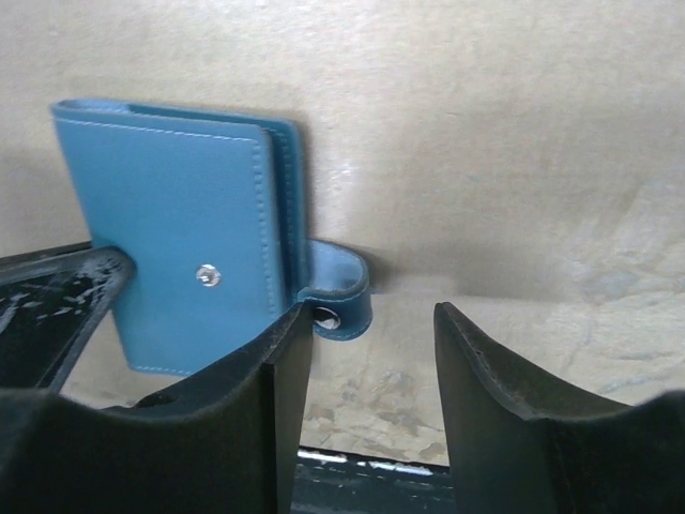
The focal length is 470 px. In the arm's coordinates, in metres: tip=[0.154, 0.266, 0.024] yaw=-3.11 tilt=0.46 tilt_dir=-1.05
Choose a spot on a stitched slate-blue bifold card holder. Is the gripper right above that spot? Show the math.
Stitched slate-blue bifold card holder: pixel (187, 174)
Spot straight below the gripper: (384, 285)
Offset right in the image ≈ -0.055 m
Offset up in the image ≈ 0.043 m
Image right, in the arm's axes = (cos(yaw), sin(yaw)) = (cos(-3.11), sin(-3.11)) = (-1.000, -0.032)
Image up, in the arm's axes = (-sin(yaw), cos(yaw)) = (0.032, -1.000)
Move = offset right × image right + offset up × image up = -0.055 × (-1.000, -0.032) + 0.043 × (0.032, -1.000) = (0.056, -0.041) m
Goal = tip + move = (0.154, 0.266) + (0.056, -0.041) = (0.210, 0.225) m
Length of the move = √(0.056² + (-0.041)²) = 0.069 m
Lined up (within 0.02 m)? 0.069 ≥ 0.02, so no
